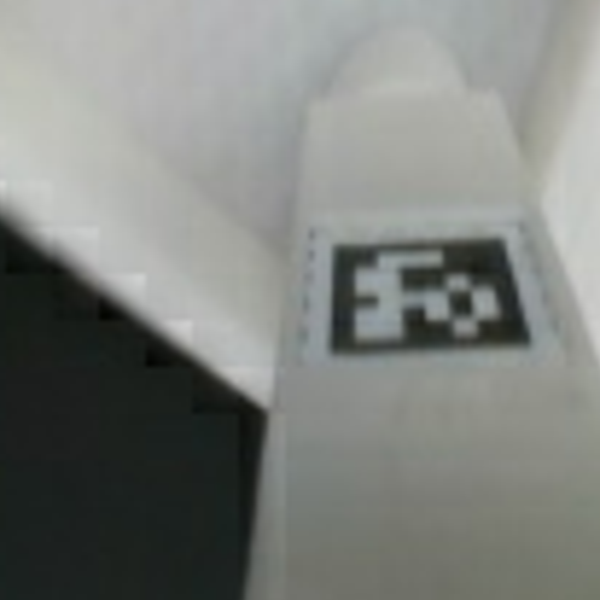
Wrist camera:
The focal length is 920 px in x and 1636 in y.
- Find the depth of the point at (556, 154). No need to be exact. Don't use digits.
- fifteen centimetres
- Depth estimate for the point at (212, 212), please. No need to be exact. Don't use digits.
- eighteen centimetres
- Depth of the point at (136, 84) from the viewer? No need to be exact. Don't use digits.
- eighteen centimetres
